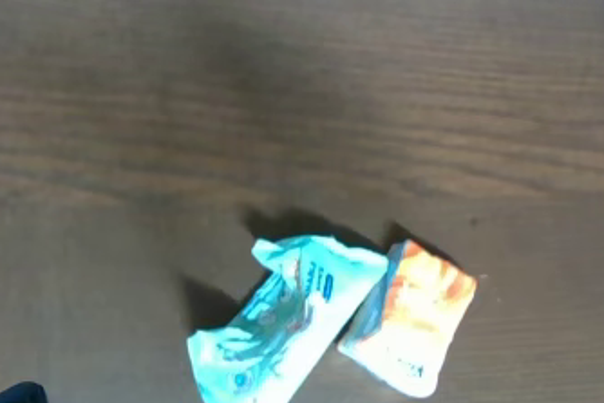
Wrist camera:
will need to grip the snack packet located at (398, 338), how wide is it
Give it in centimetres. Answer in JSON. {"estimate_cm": 5.1}
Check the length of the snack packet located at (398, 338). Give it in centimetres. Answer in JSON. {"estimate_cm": 7.4}
